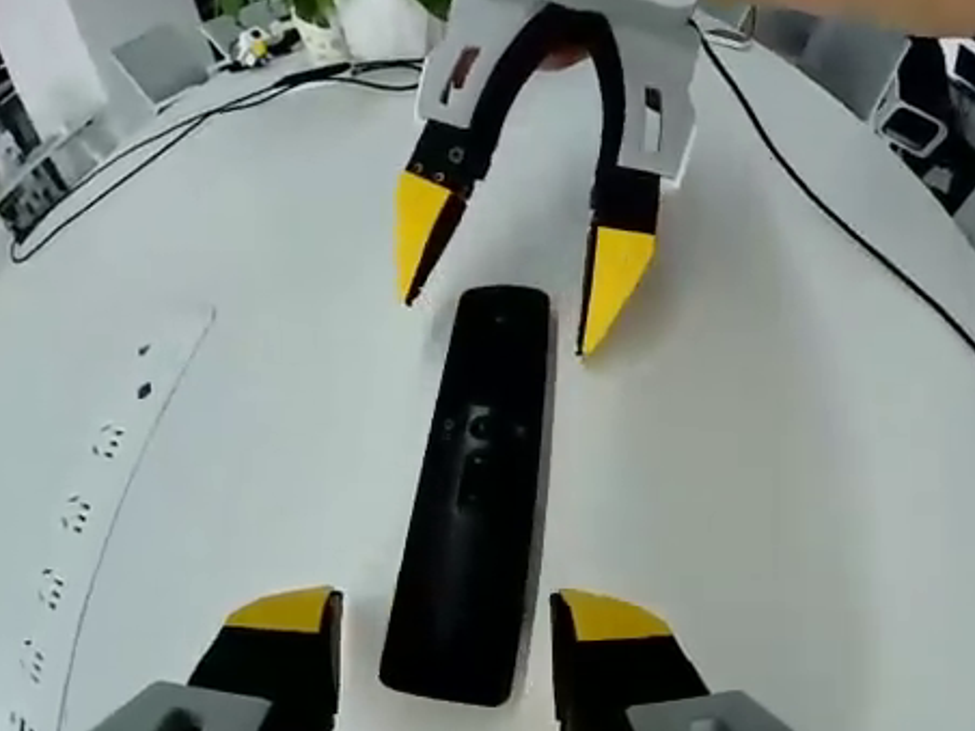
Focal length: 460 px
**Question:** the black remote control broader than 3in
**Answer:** No

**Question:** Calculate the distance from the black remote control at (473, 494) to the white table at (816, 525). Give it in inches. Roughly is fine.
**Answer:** In the real scene, the black remote control and the white table are separated by 5in, point to point.

